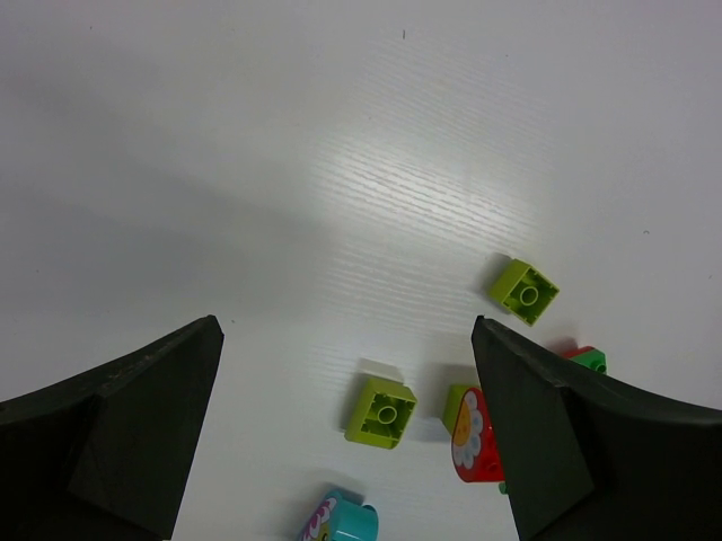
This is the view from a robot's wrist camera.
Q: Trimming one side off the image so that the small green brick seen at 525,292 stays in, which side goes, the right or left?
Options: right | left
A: left
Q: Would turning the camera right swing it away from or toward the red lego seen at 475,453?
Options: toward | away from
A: toward
